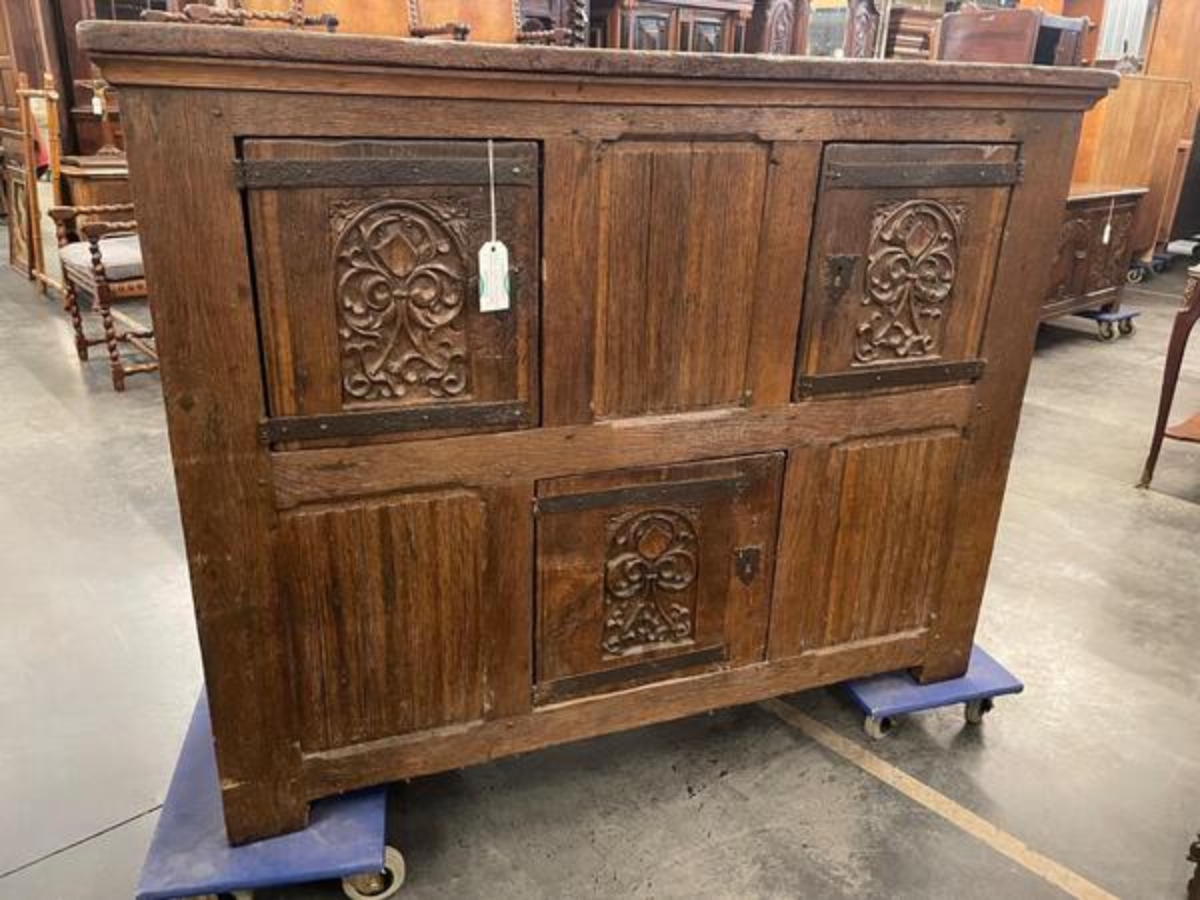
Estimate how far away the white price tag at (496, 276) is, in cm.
140.3
